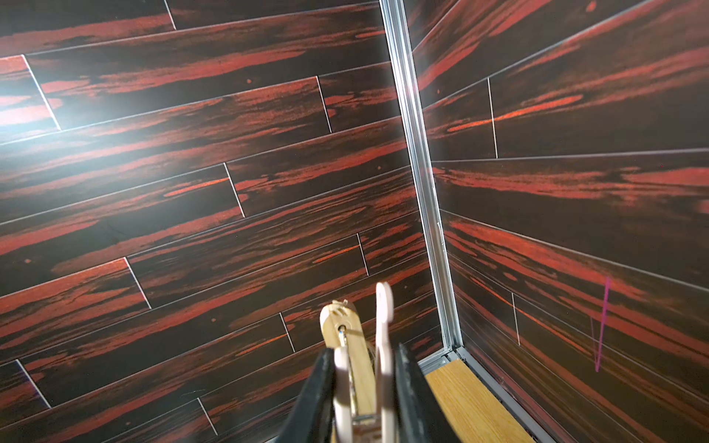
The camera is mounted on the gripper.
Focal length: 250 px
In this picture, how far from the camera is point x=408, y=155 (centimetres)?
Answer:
62.8 cm.
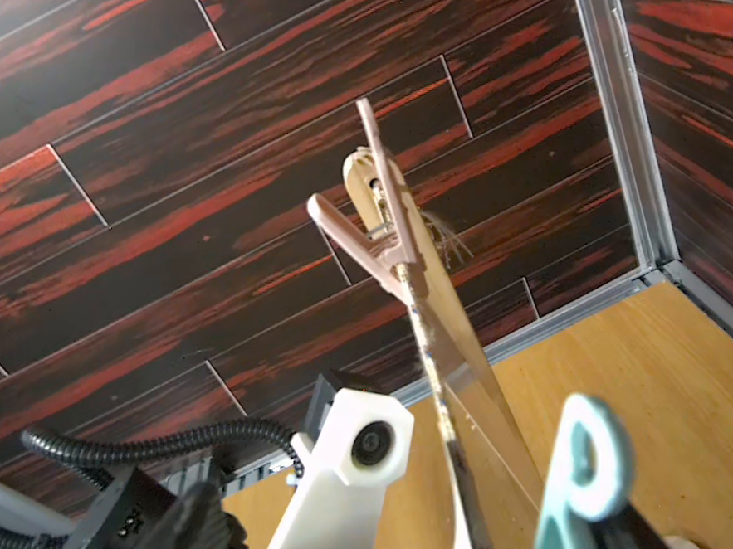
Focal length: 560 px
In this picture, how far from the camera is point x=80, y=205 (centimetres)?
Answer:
69.9 cm.
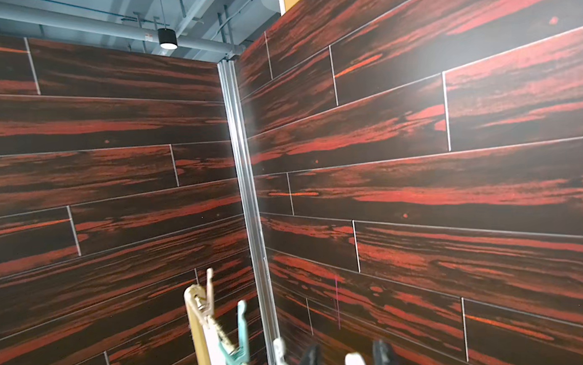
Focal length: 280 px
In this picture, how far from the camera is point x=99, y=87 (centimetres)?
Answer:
79.9 cm.
